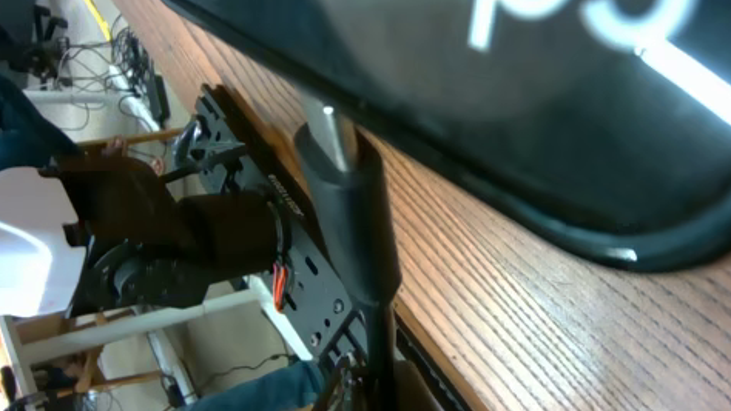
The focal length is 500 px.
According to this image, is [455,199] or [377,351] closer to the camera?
[377,351]

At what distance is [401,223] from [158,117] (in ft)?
7.652

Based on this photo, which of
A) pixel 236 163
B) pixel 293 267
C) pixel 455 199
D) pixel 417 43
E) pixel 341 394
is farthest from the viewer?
pixel 236 163

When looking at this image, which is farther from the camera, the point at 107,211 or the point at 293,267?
the point at 293,267

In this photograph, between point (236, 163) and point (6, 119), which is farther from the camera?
point (6, 119)

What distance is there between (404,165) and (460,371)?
0.437 feet

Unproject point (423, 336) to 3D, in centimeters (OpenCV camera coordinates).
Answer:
(3.8, 8.5, 32.4)

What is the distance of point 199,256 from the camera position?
301 mm

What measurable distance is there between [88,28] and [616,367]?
3436 mm

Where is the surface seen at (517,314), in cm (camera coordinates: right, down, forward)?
(8.5, 6.1, 27.4)

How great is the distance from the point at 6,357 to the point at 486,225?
141.8 cm

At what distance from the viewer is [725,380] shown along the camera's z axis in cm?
20.7

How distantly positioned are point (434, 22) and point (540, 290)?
25.5 centimetres

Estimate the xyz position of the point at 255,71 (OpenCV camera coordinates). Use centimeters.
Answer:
(-9.1, -11.2, 42.1)

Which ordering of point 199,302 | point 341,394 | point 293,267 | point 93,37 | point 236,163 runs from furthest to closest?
point 93,37
point 236,163
point 293,267
point 199,302
point 341,394

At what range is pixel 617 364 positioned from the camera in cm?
23.8

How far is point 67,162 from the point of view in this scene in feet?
0.910

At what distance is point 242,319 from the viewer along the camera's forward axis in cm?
205.2

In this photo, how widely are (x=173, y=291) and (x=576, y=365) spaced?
229 mm

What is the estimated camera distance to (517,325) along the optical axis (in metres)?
0.275

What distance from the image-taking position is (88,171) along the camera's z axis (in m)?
0.276

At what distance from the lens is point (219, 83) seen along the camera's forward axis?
0.460 m

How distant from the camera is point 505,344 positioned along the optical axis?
0.925 ft
